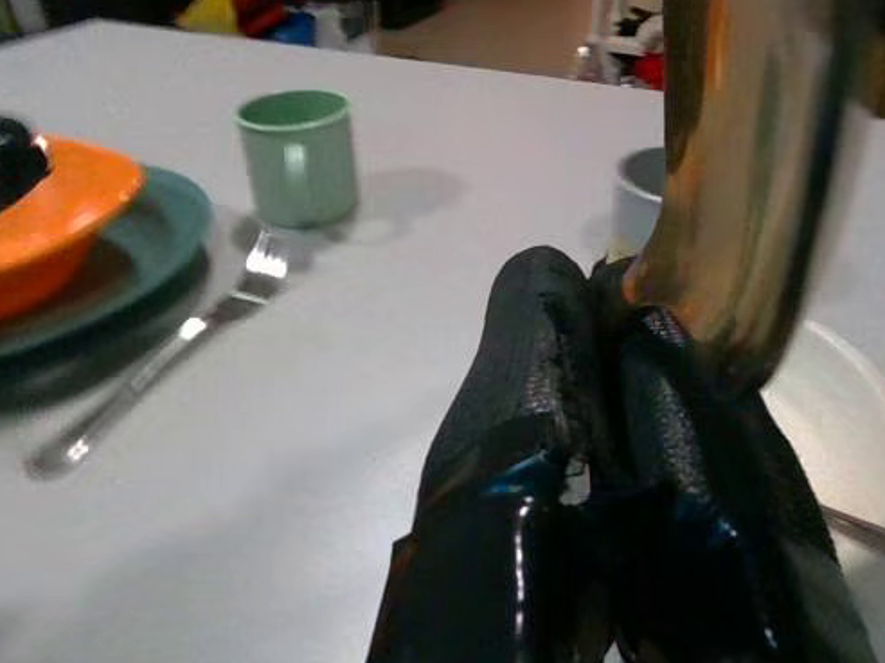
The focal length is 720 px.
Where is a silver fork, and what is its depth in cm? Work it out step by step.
Position in the image: (265, 270)
Endpoints: (45, 479), (285, 247)
Span in pixels = sqrt((285 - 45)^2 + (479 - 247)^2) = 334 px
True span ≈ 19.2 cm
Depth = focal length * true span / span in pixels = 720 * 19.2 / 334 = 41.4 cm
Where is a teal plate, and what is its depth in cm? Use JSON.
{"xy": [151, 241], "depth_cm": 45.5}
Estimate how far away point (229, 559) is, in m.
0.282
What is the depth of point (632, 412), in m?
0.068
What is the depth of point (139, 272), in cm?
43.0
